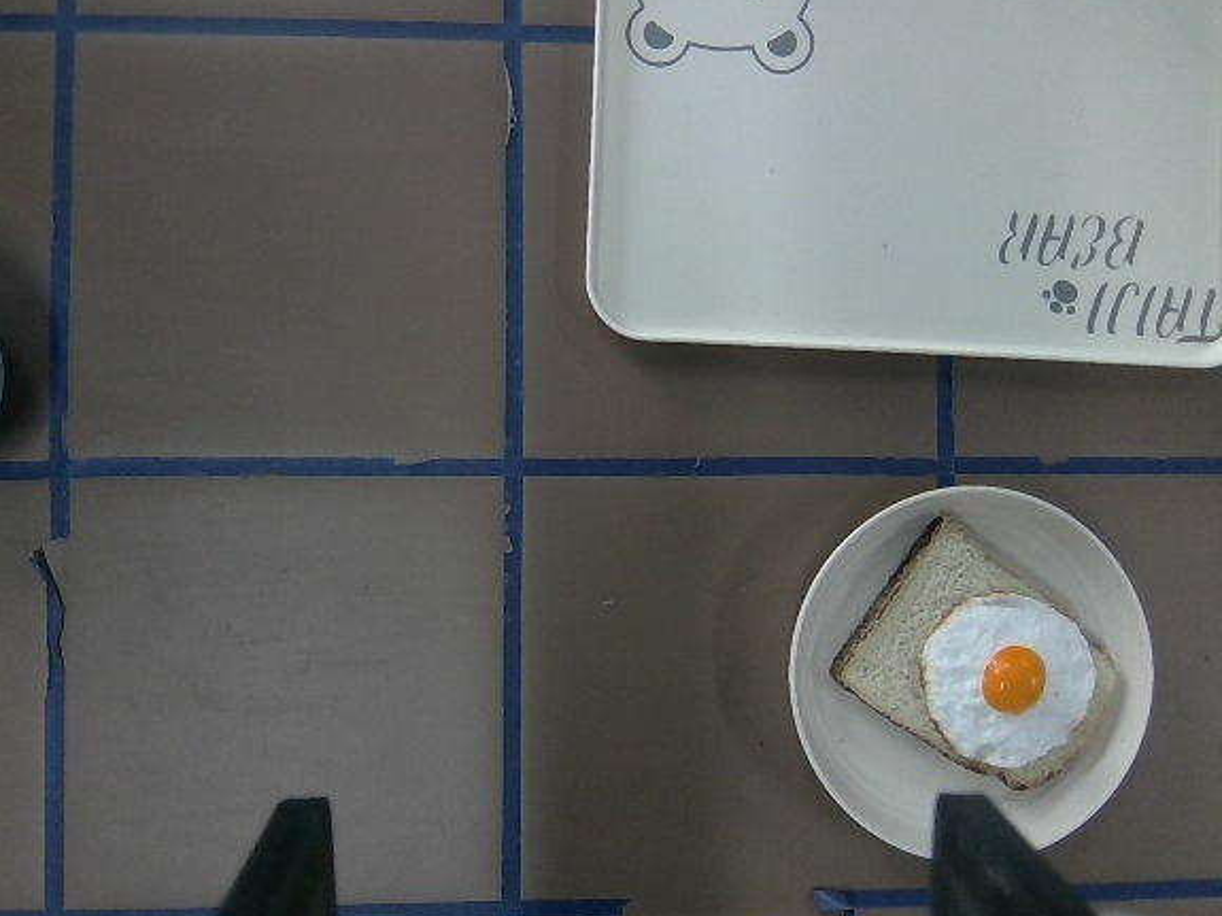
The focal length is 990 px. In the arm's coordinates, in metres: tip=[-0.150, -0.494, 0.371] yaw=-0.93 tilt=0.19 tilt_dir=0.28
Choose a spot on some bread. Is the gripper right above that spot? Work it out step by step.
Bread: at (946, 570)
Where the gripper would land: (532, 621)
Gap right in the picture ≈ 0.221 m
Gap up in the picture ≈ 0.022 m
Picture right, in the arm's axes = (cos(yaw), sin(yaw)) = (cos(-0.93), sin(-0.93)) = (0.598, -0.802)
Picture up, in the arm's axes = (-sin(yaw), cos(yaw)) = (0.802, 0.598)
Move = gap right × picture right + gap up × picture up = 0.221 × (0.598, -0.802) + 0.022 × (0.802, 0.598) = (0.150, -0.164) m
Goal = tip + move = (-0.150, -0.494) + (0.150, -0.164) = (0.000, -0.658) m
Length of the move = √(0.150² + (-0.164)²) = 0.222 m
Lined up (within 0.02 m)? 0.222 ≥ 0.02, so no
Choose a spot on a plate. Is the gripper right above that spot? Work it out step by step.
Plate: at (878, 772)
Where the gripper would land: (532, 621)
Gap right in the picture ≈ 0.185 m
Gap up in the picture ≈ -0.086 m
Picture right, in the arm's axes = (cos(yaw), sin(yaw)) = (cos(-0.93), sin(-0.93)) = (0.598, -0.802)
Picture up, in the arm's axes = (-sin(yaw), cos(yaw)) = (0.802, 0.598)
Move = gap right × picture right + gap up × picture up = 0.185 × (0.598, -0.802) + (-0.086) × (0.802, 0.598) = (0.042, -0.200) m
Goal = tip + move = (-0.150, -0.494) + (0.042, -0.200) = (-0.108, -0.694) m
Length of the move = √(0.042² + (-0.200)²) = 0.204 m
Lined up (within 0.02 m)? 0.204 ≥ 0.02, so no
